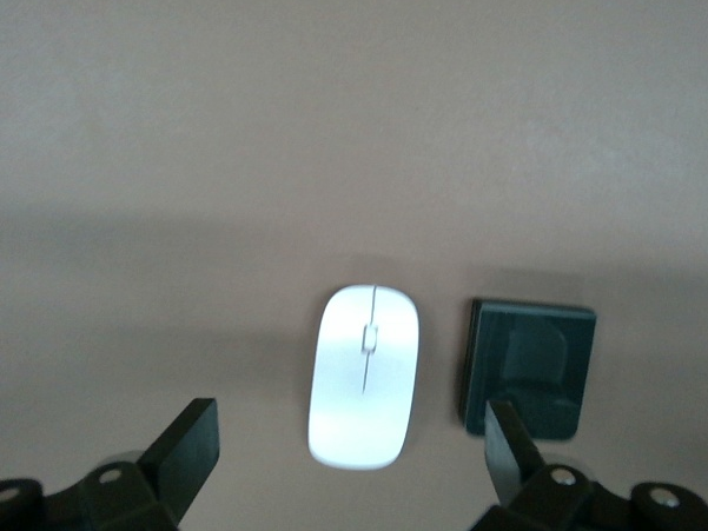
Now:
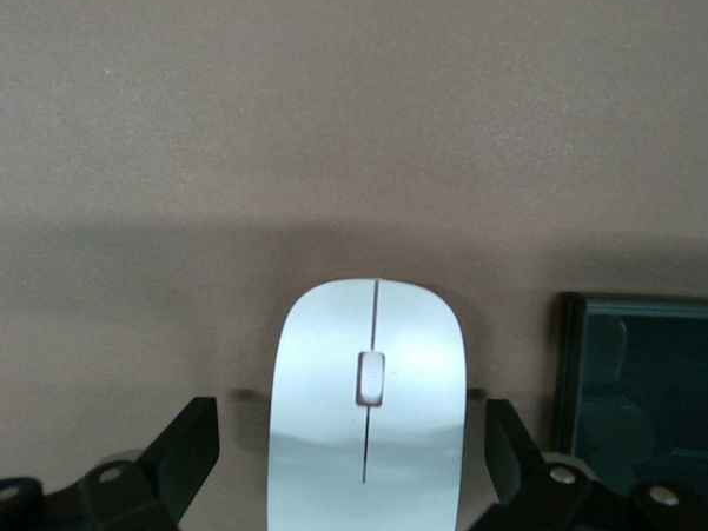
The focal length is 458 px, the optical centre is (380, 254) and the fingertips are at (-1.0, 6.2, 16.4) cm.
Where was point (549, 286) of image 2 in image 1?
[464, 292]
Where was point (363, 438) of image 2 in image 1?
[364, 369]
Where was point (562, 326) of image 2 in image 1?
[470, 318]
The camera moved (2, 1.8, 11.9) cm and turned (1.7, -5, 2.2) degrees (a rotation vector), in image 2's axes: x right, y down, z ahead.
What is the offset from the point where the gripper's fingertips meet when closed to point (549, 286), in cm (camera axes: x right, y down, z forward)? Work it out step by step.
Same point in image 1: (464, 292)
Lens distortion: small
Without the rotation = (464, 292) rotated by (-1.7, 5, -2.2) degrees = (508, 303)
Disparity in x = 508 − 549 = -41 px
Pixels from centre = 508 − 380 = 128 px
Depth = (focal length × move right − pixels from centre × move ahead) ÷ disparity = (458 × 2 − 128 × 11.9) ÷ (-41) = (916 − 1523.2) ÷ (-41) = -607.2 ÷ (-41) = 14.8 cm
Right of the camera = (x − centre x) × depth ÷ focal length = (549 − 380) × 14.8 ÷ 458 = 5.5 cm
Down from the camera = (y − centre y) × depth ÷ focal length = (286 − 254) × 14.8 ÷ 458 = 1.0 cm
From the fingertips = (right, down, depth) − fingertips = (5.5, 1.0, 14.8) − (-1.0, 6.2, 16.4) = (6.5, -5.2, -1.6) cm
Between the fingers? no
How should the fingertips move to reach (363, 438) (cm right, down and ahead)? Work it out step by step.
Same point in image 1: (364, 369)
Lens distortion: small
Without the rotation = (364, 369) rotated by (-1.7, 5, -2.2) degrees = (409, 383)
Disparity in y = 383 − 438 = -55 px
Pixels from centre = 383 − 254 = 129 px
Depth = (focal length × move down − pixels from centre × move ahead) ÷ disparity = (458 × 1.8 − 129 × 11.9) ÷ (-55) = (824.4 − 1535.1) ÷ (-55) = -710.7 ÷ (-55) = 12.9 cm
Right of the camera = (x − centre x) × depth ÷ focal length = (363 − 380) × 12.9 ÷ 458 = -0.5 cm
Down from the camera = (y − centre y) × depth ÷ focal length = (438 − 254) × 12.9 ÷ 458 = 5.2 cm
From the fingertips = (right, down, depth) − fingertips = (-0.5, 5.2, 12.9) − (-1.0, 6.2, 16.4) = (0.5, -1.0, -3.5) cm
Between the fingers? maybe
